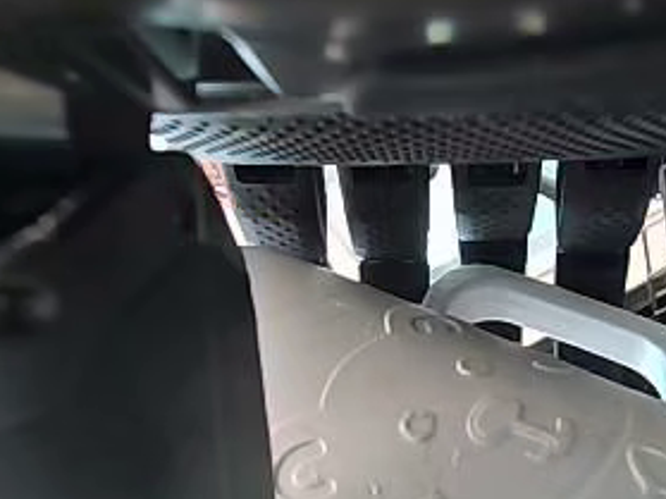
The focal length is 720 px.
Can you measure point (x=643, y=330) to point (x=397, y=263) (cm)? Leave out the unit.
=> 5
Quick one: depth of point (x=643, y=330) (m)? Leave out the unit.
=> 0.12
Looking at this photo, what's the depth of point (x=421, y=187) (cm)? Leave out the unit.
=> 14
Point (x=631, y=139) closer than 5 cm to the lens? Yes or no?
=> no
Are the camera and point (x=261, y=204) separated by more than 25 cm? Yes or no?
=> no
